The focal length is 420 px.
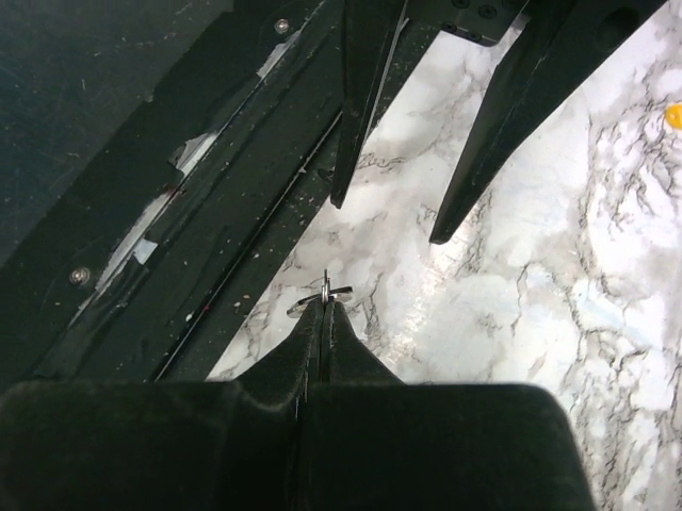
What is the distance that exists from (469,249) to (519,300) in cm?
4.9

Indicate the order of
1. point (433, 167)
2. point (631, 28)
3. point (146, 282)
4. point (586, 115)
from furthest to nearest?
point (586, 115) → point (433, 167) → point (146, 282) → point (631, 28)

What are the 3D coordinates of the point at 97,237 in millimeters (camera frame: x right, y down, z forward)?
(-164, -13, 276)

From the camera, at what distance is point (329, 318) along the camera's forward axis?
12.6cm

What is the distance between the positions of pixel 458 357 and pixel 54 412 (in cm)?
26.9

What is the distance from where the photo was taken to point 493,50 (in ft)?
1.142

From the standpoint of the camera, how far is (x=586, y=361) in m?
0.283

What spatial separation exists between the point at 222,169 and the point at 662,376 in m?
0.339

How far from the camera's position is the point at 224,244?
0.938 feet

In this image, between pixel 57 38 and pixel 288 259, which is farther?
pixel 57 38

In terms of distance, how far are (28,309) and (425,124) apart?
301 mm

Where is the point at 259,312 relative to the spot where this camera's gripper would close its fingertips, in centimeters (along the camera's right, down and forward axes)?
(-4.9, 1.6, 12.5)

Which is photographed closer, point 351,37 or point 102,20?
point 351,37

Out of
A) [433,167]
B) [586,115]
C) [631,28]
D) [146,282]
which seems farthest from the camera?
[586,115]

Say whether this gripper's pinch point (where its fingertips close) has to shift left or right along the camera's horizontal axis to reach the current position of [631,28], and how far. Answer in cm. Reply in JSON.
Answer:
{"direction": "right", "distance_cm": 7.5}

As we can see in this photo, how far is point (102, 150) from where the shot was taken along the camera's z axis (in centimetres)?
29.3

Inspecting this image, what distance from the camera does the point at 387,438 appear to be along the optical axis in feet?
0.103

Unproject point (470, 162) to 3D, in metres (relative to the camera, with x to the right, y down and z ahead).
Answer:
(0.040, -0.030, 0.133)

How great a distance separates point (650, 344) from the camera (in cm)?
29.0

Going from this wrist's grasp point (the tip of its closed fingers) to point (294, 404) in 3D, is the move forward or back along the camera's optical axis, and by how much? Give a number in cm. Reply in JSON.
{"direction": "back", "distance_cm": 8.2}

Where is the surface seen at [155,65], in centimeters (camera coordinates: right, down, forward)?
(-14.3, -14.6, 31.5)

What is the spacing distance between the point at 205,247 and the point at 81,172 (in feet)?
0.334

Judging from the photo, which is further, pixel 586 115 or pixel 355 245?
pixel 586 115

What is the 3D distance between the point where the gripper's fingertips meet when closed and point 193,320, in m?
0.155

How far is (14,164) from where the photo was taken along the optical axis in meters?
0.285

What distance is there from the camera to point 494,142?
0.406 feet

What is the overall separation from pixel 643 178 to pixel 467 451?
1.247 ft
